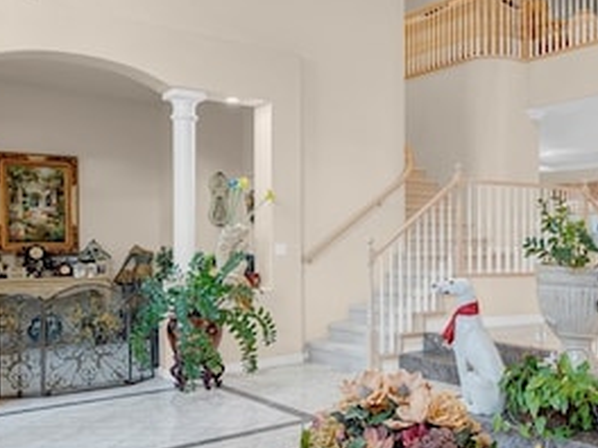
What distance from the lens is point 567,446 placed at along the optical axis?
10.4ft

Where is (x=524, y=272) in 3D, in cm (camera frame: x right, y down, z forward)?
(244, 53, 672)

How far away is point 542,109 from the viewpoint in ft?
28.0

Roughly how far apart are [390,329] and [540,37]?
5245 millimetres

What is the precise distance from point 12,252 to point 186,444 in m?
5.20

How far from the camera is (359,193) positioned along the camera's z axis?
22.9ft

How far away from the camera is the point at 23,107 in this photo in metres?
8.59

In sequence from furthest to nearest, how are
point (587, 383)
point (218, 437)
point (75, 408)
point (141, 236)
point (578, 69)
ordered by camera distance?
point (141, 236) > point (578, 69) > point (75, 408) > point (218, 437) > point (587, 383)

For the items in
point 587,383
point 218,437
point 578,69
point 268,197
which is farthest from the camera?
point 578,69

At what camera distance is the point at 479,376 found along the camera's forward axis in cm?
342

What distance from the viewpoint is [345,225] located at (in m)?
6.76

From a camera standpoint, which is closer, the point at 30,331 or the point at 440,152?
the point at 30,331

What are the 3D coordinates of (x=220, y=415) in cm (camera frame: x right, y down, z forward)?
(-49, 132, 473)

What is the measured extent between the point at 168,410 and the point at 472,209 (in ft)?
11.6

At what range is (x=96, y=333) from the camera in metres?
5.94

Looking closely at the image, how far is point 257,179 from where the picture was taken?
6.51m

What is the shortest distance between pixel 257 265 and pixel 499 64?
458cm

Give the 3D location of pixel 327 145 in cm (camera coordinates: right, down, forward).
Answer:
(34, -81, 683)

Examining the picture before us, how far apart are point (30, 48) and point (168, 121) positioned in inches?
157

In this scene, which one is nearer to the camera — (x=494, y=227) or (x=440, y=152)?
(x=494, y=227)

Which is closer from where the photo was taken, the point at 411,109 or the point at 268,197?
the point at 268,197

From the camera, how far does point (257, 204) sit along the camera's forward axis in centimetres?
653

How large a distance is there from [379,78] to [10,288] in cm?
462
